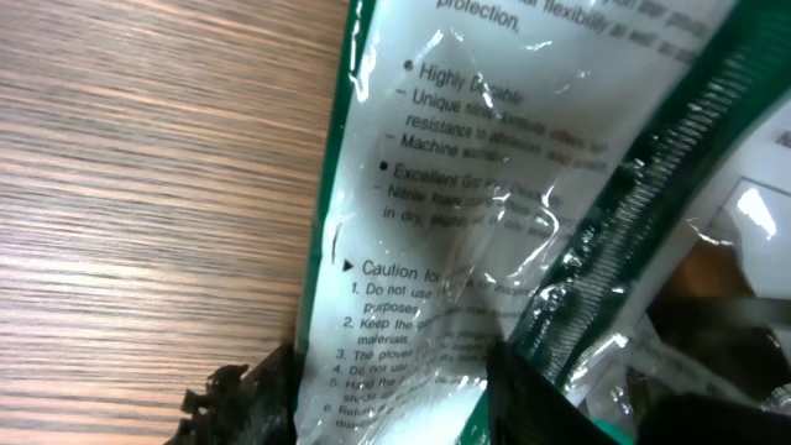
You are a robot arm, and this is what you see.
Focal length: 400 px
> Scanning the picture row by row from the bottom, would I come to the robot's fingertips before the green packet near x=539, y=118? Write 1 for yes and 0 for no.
1
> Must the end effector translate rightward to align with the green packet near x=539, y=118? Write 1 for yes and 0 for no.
1
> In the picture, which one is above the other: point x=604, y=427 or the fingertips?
the fingertips
